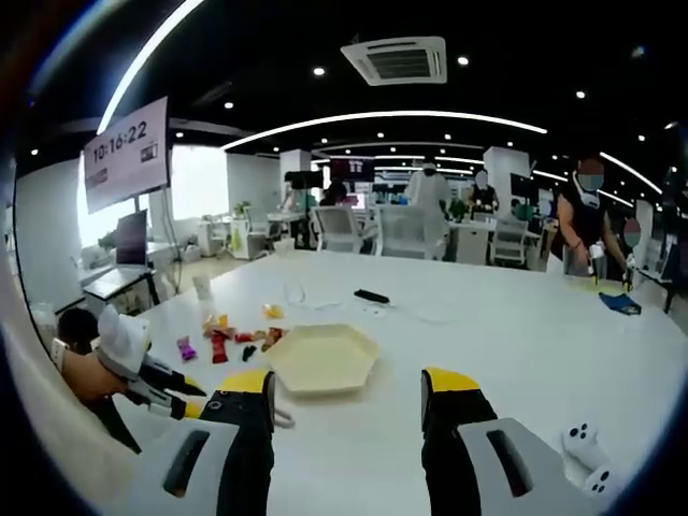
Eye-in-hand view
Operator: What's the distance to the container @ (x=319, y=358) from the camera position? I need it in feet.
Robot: 1.4 ft
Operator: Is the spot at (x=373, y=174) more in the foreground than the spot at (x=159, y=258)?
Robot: no
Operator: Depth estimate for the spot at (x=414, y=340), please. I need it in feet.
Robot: 1.6 ft
